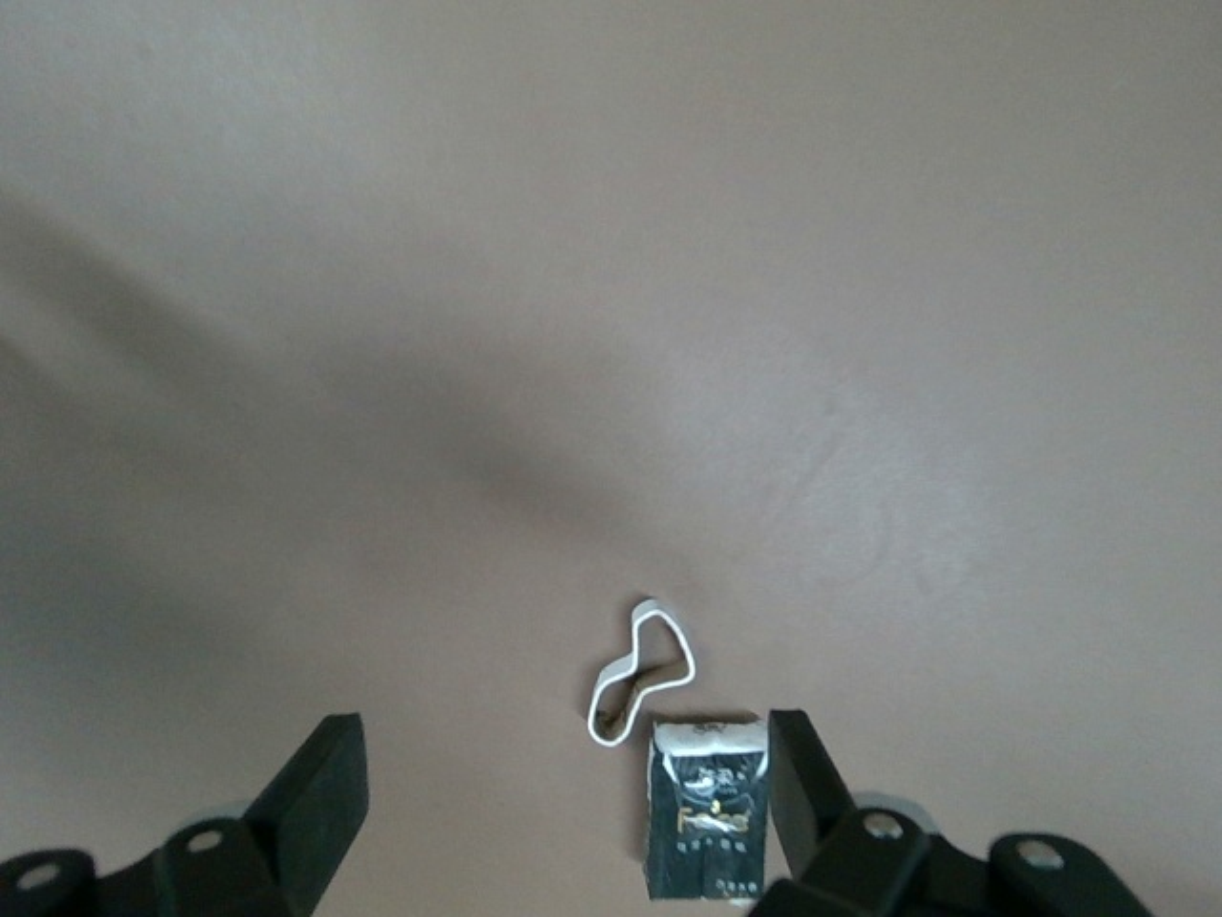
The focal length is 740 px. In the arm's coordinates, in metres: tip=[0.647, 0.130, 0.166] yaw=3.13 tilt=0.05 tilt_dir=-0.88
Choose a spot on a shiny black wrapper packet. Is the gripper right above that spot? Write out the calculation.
Shiny black wrapper packet: at (703, 833)
Spot straight below the gripper: (599, 566)
Gap right in the image ≈ 0.044 m
Gap up in the image ≈ -0.110 m
Image right, in the arm's axes = (cos(yaw), sin(yaw)) = (cos(3.13), sin(3.13)) = (-1.000, 0.012)
Image up, in the arm's axes = (-sin(yaw), cos(yaw)) = (-0.012, -1.000)
Move = gap right * image right + gap up * image up = 0.044 * (-1.000, 0.012) + (-0.110) * (-0.012, -1.000) = (-0.043, 0.111) m
New position = tip + move = (0.647, 0.130) + (-0.043, 0.111) = (0.604, 0.241) m
Length of the move = sqrt((-0.043)^2 + 0.111^2) = 0.119 m
Lined up (within 0.02 m)? 0.119 >= 0.02, so no
